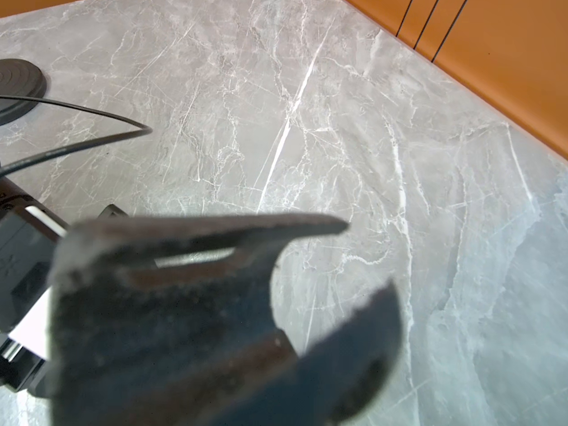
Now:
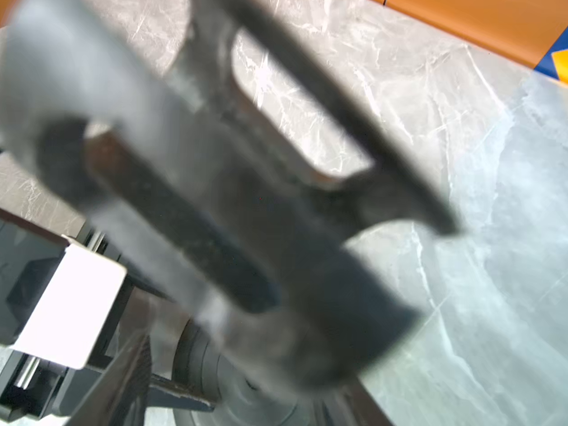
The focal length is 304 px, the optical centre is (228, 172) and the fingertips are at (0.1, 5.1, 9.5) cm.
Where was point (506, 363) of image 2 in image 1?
out of view
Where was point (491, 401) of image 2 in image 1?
out of view
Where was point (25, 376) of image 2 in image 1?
[12, 350]
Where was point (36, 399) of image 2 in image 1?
[17, 371]
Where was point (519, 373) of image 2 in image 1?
out of view
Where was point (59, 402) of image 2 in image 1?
[36, 383]
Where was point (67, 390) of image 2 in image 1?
[45, 375]
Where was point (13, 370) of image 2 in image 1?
[3, 342]
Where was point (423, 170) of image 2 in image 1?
[431, 243]
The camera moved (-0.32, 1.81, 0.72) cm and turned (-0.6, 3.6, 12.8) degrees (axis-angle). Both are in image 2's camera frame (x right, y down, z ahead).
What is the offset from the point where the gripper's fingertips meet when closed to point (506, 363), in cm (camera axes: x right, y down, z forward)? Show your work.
In image 1: out of view, so can't triangulate
Estimated depth ~ 19.0 cm
Right of the camera ~ 17.4 cm
Down from the camera ~ 11.2 cm
From the fingertips = (right, down, depth) - fingertips = (17.4, 11.2, 19.0) - (0.1, 5.1, 9.5) = (17.3, 6.1, 9.5) cm
If I closed now, would that point be between the fingertips? no
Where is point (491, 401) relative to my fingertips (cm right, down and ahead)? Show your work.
In image 1: out of view, so can't triangulate
Estimated depth ~ 18.1 cm
Right of the camera ~ 15.7 cm
Down from the camera ~ 12.8 cm
From the fingertips = (right, down, depth) - fingertips = (15.7, 12.8, 18.1) - (0.1, 5.1, 9.5) = (15.6, 7.7, 8.6) cm
If I closed now, would that point be between the fingertips? no
